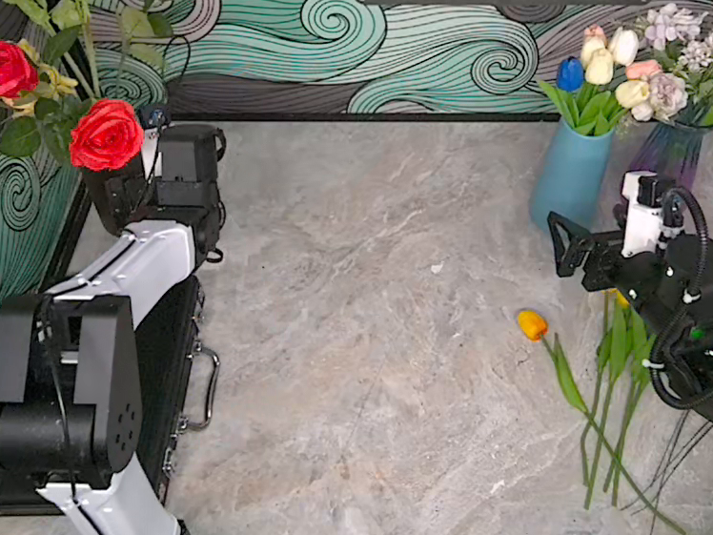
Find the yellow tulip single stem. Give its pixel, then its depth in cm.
(616, 343), 94.2 cm
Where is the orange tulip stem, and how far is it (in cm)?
(532, 325), 95.1 cm
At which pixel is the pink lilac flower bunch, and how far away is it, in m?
(702, 66), 0.898 m
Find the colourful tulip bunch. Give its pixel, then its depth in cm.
(606, 76), 86.0 cm
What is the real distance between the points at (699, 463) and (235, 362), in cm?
60.5
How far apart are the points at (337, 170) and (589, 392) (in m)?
0.521
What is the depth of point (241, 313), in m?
0.992
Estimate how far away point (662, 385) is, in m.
0.677
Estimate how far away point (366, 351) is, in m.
0.945
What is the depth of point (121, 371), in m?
0.495
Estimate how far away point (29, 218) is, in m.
1.052
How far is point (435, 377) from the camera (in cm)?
93.0
